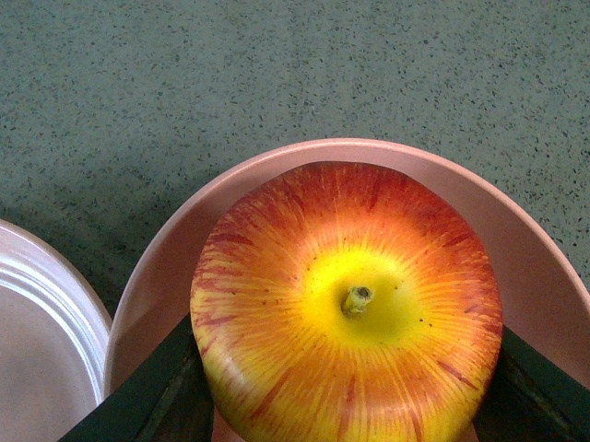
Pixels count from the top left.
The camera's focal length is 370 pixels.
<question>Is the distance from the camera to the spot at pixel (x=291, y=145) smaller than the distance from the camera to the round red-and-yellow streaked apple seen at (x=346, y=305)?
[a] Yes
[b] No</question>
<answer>b</answer>
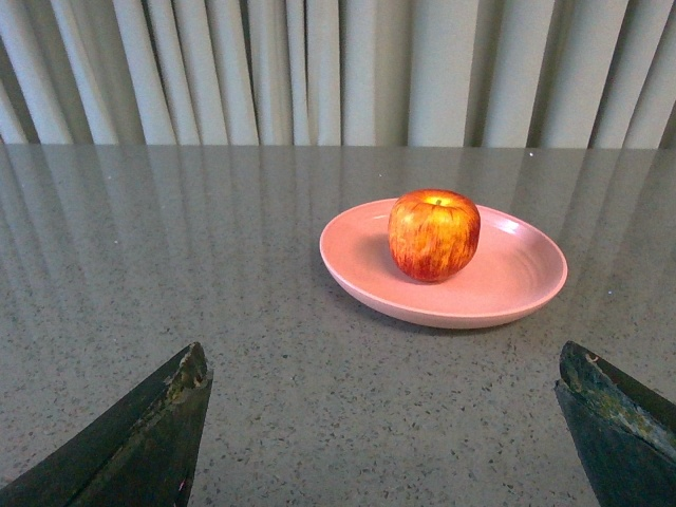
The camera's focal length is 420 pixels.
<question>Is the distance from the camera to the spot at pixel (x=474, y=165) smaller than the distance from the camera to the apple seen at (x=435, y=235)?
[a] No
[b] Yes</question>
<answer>a</answer>
